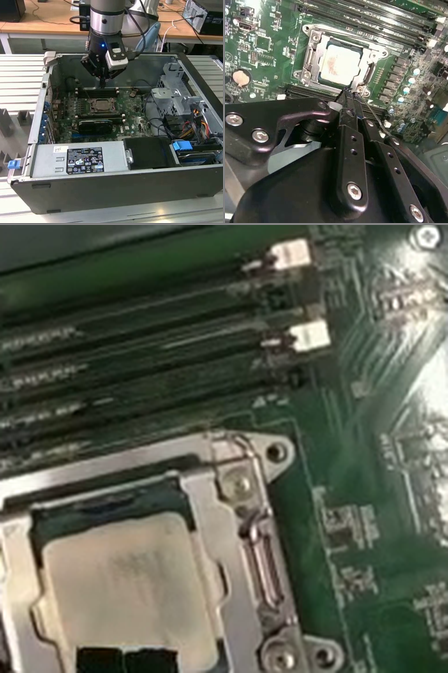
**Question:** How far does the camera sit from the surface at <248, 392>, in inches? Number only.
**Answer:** 9.7

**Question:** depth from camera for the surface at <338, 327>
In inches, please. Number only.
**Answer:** 9.8

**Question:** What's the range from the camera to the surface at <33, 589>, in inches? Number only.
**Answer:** 9.3

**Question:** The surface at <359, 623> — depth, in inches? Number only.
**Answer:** 10.2

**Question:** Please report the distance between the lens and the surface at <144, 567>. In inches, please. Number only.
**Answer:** 9.5

